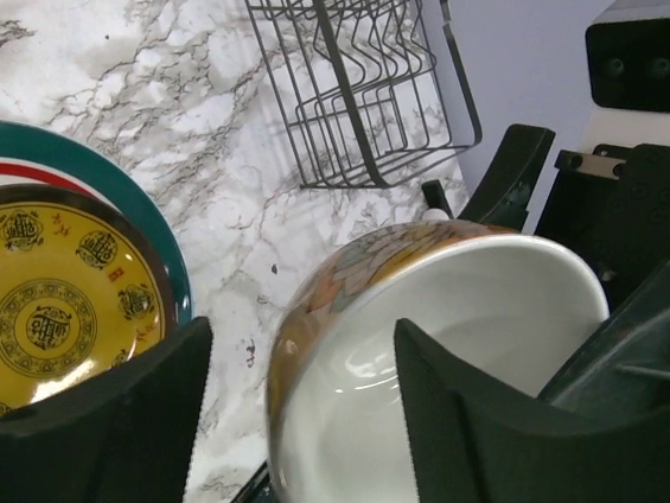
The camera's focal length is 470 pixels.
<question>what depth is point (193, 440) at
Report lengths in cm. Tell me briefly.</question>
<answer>It's about 12.7 cm away.</answer>
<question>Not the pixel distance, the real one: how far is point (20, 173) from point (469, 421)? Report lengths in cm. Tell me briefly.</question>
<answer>~26.6 cm</answer>
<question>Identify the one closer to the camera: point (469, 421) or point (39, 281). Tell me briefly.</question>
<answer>That would be point (469, 421).</answer>
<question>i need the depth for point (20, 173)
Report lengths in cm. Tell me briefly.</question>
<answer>Somewhere near 24.5 cm.</answer>
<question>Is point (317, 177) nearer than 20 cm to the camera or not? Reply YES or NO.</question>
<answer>NO</answer>
